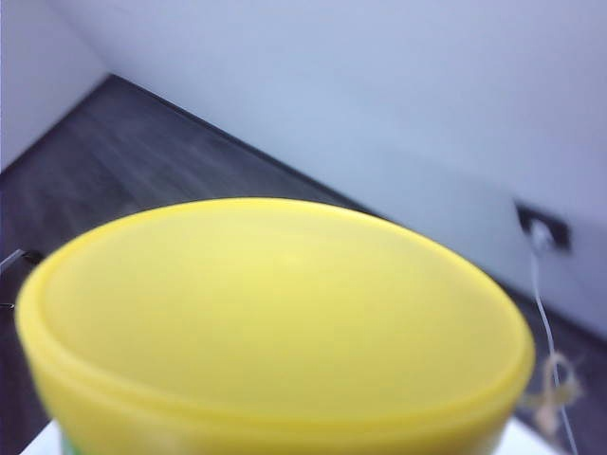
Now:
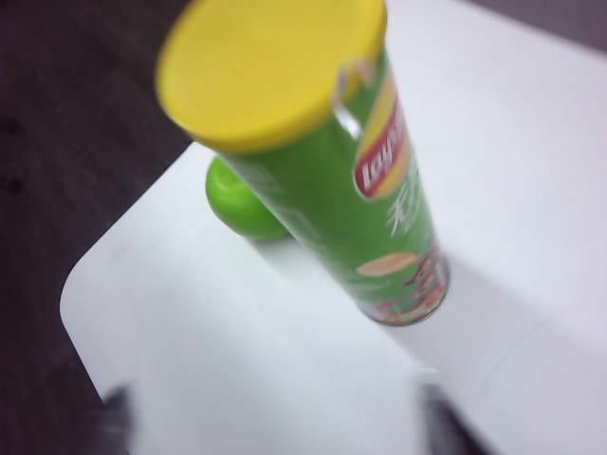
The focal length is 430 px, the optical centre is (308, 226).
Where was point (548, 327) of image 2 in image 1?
out of view
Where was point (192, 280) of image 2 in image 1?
out of view
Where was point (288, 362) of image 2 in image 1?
out of view
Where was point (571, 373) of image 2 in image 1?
out of view
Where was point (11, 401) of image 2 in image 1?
out of view
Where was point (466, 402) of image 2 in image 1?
out of view
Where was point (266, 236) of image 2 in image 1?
out of view
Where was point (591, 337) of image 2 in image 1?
out of view
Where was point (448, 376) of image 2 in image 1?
out of view
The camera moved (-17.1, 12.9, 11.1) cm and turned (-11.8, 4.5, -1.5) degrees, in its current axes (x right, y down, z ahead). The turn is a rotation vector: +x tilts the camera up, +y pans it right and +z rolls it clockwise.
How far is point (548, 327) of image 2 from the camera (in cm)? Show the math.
Match in image 1: out of view, so can't triangulate
Depth by eye ≈ 25.4 cm
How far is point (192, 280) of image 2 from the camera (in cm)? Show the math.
Match in image 1: out of view, so can't triangulate
Depth by eye ≈ 36.4 cm
